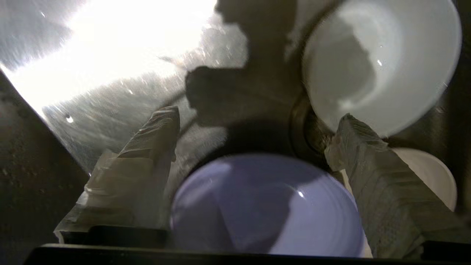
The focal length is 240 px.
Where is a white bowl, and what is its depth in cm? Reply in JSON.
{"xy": [383, 46], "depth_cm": 20.3}
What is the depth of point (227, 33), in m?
0.20
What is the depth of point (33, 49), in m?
0.18
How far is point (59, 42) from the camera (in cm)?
17.9
